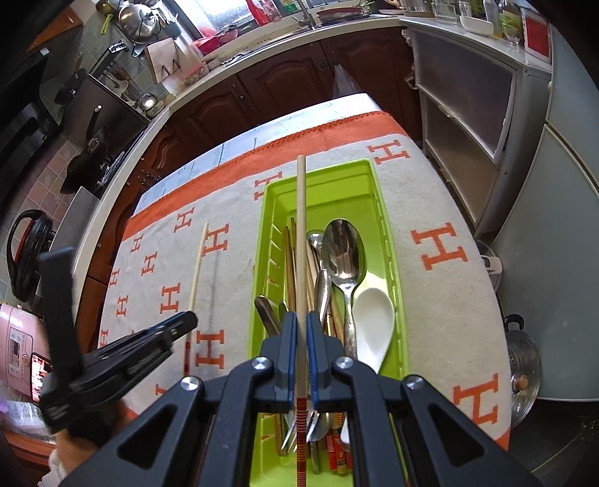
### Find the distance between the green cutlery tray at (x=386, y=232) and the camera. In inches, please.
About 6.8 inches

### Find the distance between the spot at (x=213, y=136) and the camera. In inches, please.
About 37.2 inches

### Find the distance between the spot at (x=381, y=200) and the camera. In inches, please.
About 7.1 inches

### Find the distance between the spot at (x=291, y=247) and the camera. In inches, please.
About 9.7 inches

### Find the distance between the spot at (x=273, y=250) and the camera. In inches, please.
About 8.9 inches

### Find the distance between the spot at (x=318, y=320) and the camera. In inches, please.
About 4.4 inches

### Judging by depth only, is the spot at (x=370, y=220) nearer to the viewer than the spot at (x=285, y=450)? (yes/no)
No

